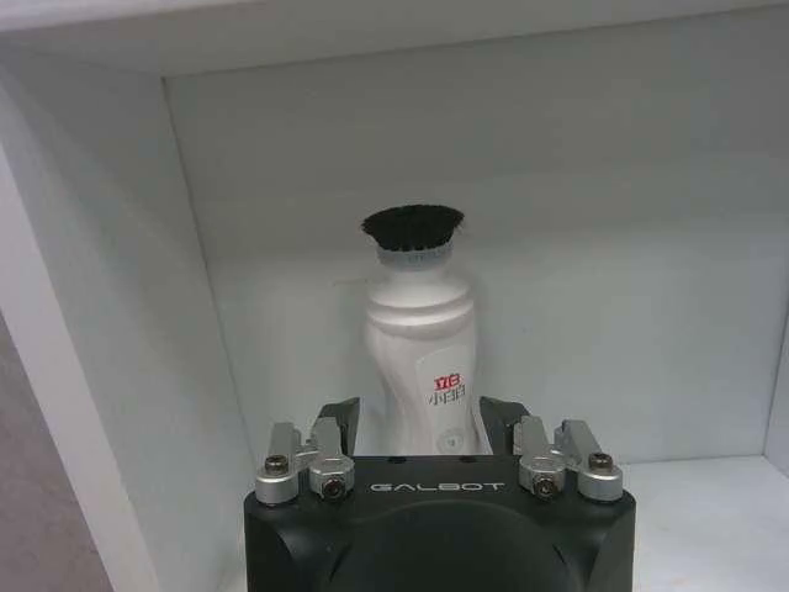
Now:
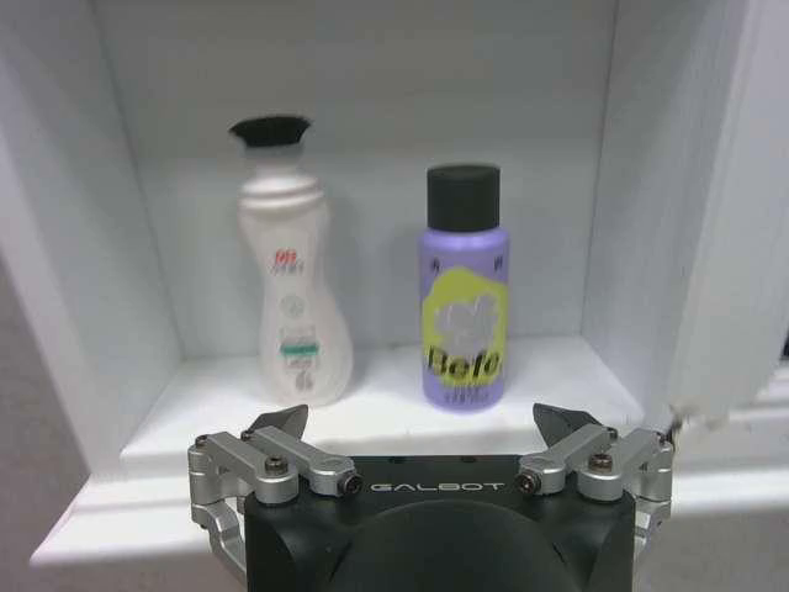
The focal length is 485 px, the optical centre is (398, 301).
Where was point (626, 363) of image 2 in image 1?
out of view
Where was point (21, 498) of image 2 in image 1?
out of view
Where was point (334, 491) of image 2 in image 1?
moved
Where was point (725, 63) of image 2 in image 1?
out of view
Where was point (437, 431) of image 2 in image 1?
out of view
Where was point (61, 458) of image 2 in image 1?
out of view
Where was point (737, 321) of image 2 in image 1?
out of view
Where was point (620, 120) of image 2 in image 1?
out of view
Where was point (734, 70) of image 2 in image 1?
out of view
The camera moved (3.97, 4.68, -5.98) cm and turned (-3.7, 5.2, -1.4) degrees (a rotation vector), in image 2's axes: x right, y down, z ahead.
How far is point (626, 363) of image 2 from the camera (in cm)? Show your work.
Same point in image 1: out of view, so can't triangulate
Depth ≈ 25.8 cm
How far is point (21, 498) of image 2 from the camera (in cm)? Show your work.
Same point in image 1: out of view, so can't triangulate
Depth ≈ 36.7 cm
